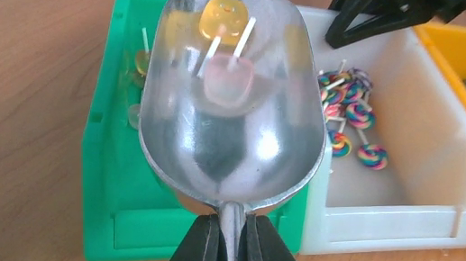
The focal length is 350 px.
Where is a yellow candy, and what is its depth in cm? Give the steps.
Location: (223, 19)
Endpoints: (202, 10), (244, 29)
Size in pixels = sqrt((244 - 202)^2 + (29 - 10)^2) = 46 px
Real size: about 1.9 cm
Depth = focal length * real size / size in pixels = 350 * 1.9 / 46 = 14.5 cm
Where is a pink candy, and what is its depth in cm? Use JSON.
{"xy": [229, 84], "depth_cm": 14.1}
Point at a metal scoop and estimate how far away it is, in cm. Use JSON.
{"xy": [234, 128], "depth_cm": 13.2}
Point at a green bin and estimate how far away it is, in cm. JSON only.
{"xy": [108, 191], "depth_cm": 18.4}
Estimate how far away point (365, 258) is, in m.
0.242
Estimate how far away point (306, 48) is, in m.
0.146
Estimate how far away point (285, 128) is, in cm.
13.0
